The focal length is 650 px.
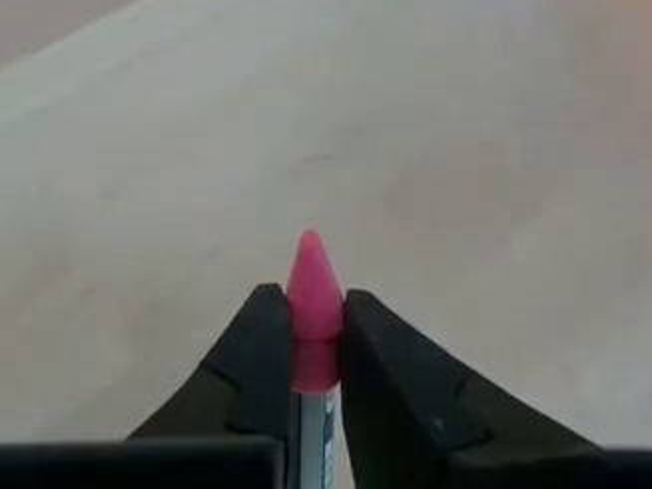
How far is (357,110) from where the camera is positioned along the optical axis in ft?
0.744

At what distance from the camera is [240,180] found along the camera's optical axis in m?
0.207

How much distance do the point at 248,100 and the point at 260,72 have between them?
0.42 inches

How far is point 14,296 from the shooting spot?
0.177 m

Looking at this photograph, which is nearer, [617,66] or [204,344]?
[204,344]

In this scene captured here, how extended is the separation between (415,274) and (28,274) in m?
0.131

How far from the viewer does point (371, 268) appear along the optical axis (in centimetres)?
22.9

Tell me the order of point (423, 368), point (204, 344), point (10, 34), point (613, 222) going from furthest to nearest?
point (613, 222)
point (204, 344)
point (10, 34)
point (423, 368)

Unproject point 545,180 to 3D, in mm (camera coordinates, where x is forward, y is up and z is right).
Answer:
(265, 26, 86)

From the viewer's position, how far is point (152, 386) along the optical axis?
0.195 metres

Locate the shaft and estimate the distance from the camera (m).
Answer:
[310,450], 0.099 m

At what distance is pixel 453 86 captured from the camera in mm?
245

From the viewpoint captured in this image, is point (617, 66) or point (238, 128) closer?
point (238, 128)

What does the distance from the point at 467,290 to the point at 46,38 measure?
169mm

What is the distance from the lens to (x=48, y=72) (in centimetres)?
18.1

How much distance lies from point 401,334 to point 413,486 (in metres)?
0.023

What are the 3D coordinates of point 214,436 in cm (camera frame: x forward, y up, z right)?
(6.1, -1.8, -1.1)

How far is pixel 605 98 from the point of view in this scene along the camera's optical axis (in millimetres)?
279
